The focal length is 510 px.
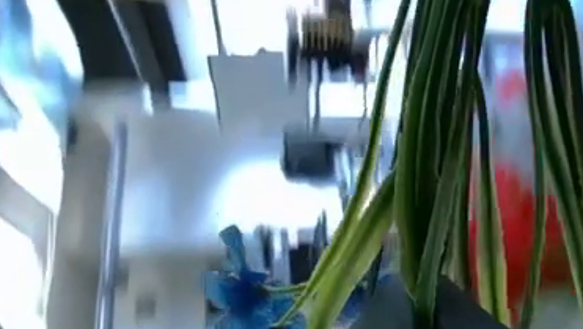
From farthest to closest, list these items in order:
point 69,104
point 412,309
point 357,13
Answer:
point 69,104 > point 357,13 > point 412,309

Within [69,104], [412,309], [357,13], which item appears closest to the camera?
[412,309]

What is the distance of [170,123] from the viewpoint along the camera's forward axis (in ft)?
11.122

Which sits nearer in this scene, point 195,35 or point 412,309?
point 412,309

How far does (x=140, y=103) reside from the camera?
11.260ft

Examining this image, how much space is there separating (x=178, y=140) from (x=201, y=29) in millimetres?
695

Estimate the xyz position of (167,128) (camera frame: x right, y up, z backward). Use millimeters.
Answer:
(-757, 218, -3387)

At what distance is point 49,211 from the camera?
3152mm

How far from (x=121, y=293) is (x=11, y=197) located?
2.560 ft

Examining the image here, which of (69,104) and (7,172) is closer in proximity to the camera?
(7,172)

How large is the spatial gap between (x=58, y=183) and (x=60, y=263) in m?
0.478

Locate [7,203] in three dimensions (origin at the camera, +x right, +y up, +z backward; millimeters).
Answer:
(-1506, -222, -2990)

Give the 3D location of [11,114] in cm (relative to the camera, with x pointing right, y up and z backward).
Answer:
(-151.6, 26.6, -310.3)

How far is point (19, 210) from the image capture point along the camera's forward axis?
304.0 cm

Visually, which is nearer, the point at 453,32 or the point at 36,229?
the point at 453,32

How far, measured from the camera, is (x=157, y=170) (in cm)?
333.0

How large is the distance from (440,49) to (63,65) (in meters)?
3.591

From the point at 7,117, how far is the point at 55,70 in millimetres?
429

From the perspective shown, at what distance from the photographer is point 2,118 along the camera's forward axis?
3.069 metres

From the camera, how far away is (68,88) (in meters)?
3.416

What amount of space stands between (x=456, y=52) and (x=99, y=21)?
347.4cm

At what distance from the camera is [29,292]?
297.2 centimetres

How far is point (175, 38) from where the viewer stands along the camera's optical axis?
10.645 feet
